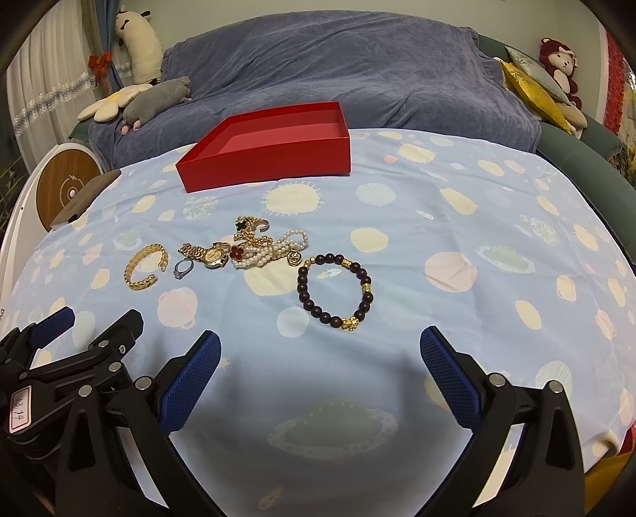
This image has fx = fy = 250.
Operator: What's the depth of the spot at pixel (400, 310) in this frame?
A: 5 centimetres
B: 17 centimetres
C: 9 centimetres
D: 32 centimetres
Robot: B: 17 centimetres
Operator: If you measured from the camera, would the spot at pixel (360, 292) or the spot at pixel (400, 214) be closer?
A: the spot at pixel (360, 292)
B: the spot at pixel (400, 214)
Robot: A: the spot at pixel (360, 292)
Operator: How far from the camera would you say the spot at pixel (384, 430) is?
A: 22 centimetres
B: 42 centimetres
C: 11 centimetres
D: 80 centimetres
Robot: C: 11 centimetres
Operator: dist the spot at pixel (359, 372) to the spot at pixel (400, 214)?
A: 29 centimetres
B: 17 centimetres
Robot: B: 17 centimetres
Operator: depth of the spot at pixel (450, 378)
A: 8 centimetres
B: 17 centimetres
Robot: A: 8 centimetres
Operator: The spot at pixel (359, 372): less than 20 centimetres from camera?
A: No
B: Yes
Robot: B: Yes
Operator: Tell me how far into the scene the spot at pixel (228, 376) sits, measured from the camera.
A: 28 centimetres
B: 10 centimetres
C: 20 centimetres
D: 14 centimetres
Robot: D: 14 centimetres
